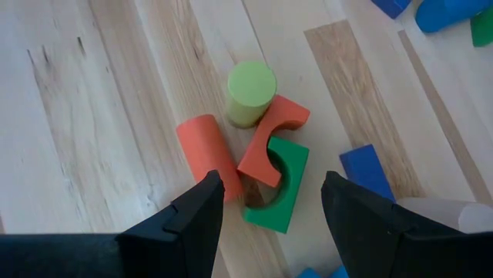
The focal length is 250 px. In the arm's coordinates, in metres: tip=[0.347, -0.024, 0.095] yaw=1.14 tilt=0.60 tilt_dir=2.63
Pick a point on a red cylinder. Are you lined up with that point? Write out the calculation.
Red cylinder: pixel (205, 150)
Going straight down, the gripper lands at: (256, 193)
Error right in the image: about -0.037 m
Error up in the image: about 0.027 m
Image right, in the arm's axes = (cos(yaw), sin(yaw)) = (cos(1.14), sin(1.14)) = (0.418, 0.909)
Image up, in the arm's axes = (-sin(yaw), cos(yaw)) = (-0.909, 0.418)
Move = error right * image right + error up * image up = -0.037 * (0.418, 0.909) + 0.027 * (-0.909, 0.418) = (-0.040, -0.022) m
Target = tip + move = (0.347, -0.024) + (-0.040, -0.022) = (0.307, -0.046) m
Length of the move = sqrt((-0.040)^2 + (-0.022)^2) = 0.046 m
Lined up (within 0.02 m)? 0.046 >= 0.02, so no
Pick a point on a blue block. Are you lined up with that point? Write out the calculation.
Blue block: pixel (366, 170)
Going straight down, the gripper lands at: (256, 193)
Error right in the image: about 0.086 m
Error up in the image: about 0.017 m
Image right, in the arm's axes = (cos(yaw), sin(yaw)) = (cos(1.14), sin(1.14)) = (0.418, 0.909)
Image up, in the arm's axes = (-sin(yaw), cos(yaw)) = (-0.909, 0.418)
Move = error right * image right + error up * image up = 0.086 * (0.418, 0.909) + 0.017 * (-0.909, 0.418) = (0.020, 0.085) m
Target = tip + move = (0.347, -0.024) + (0.020, 0.085) = (0.367, 0.061) m
Length of the move = sqrt(0.020^2 + 0.085^2) = 0.087 m
Lined up (within 0.02 m)? 0.087 >= 0.02, so no
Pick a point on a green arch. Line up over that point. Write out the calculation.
Green arch: pixel (284, 185)
Going straight down, the gripper lands at: (256, 193)
Error right in the image: about 0.019 m
Error up in the image: about 0.005 m
Image right, in the arm's axes = (cos(yaw), sin(yaw)) = (cos(1.14), sin(1.14)) = (0.418, 0.909)
Image up, in the arm's axes = (-sin(yaw), cos(yaw)) = (-0.909, 0.418)
Move = error right * image right + error up * image up = 0.019 * (0.418, 0.909) + 0.005 * (-0.909, 0.418) = (0.003, 0.019) m
Target = tip + move = (0.347, -0.024) + (0.003, 0.019) = (0.350, -0.005) m
Length of the move = sqrt(0.003^2 + 0.019^2) = 0.019 m
Lined up before the move (within 0.02 m)? 0.019 < 0.02, so yes
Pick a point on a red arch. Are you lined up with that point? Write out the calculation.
Red arch: pixel (259, 148)
Going straight down, the gripper lands at: (256, 193)
Error right in the image: about 0.000 m
Error up in the image: about 0.029 m
Image right, in the arm's axes = (cos(yaw), sin(yaw)) = (cos(1.14), sin(1.14)) = (0.418, 0.909)
Image up, in the arm's axes = (-sin(yaw), cos(yaw)) = (-0.909, 0.418)
Move = error right * image right + error up * image up = 0.000 * (0.418, 0.909) + 0.029 * (-0.909, 0.418) = (-0.026, 0.012) m
Target = tip + move = (0.347, -0.024) + (-0.026, 0.012) = (0.321, -0.012) m
Length of the move = sqrt((-0.026)^2 + 0.012^2) = 0.029 m
Lined up (within 0.02 m)? 0.029 >= 0.02, so no
